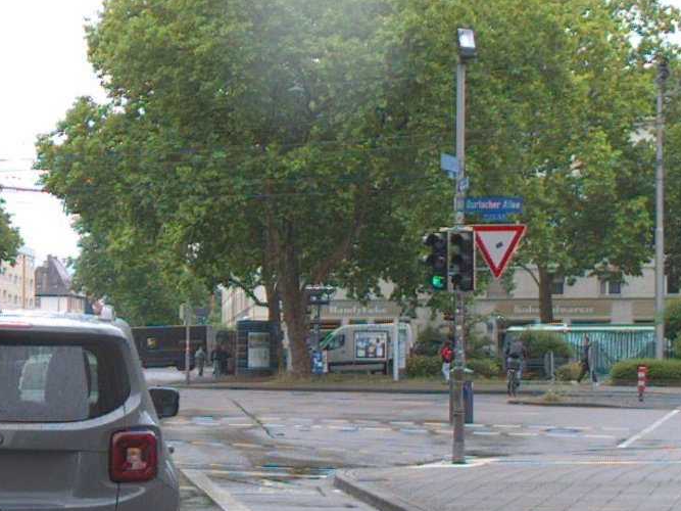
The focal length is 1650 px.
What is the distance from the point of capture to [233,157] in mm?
65509

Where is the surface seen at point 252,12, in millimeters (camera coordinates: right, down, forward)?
(-3502, -9110, 65693)

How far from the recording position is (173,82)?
63757mm

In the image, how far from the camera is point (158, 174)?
6432 centimetres

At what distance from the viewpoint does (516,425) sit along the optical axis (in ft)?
104

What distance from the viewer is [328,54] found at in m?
63.2

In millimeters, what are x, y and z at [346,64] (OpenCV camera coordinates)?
(184, -6764, 62408)

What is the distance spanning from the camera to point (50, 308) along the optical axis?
7.63 meters

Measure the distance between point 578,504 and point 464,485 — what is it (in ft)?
7.52

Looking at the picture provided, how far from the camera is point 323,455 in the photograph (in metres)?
24.9

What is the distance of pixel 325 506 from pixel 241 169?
4852 centimetres

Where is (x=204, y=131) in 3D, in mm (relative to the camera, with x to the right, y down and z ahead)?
(-5416, -4715, 65606)

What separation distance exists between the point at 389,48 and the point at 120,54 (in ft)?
34.6

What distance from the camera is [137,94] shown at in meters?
71.8

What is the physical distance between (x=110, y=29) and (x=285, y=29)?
26.7ft

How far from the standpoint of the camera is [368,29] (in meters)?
65.9

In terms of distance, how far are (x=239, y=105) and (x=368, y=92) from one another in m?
9.17

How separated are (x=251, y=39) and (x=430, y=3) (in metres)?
7.01
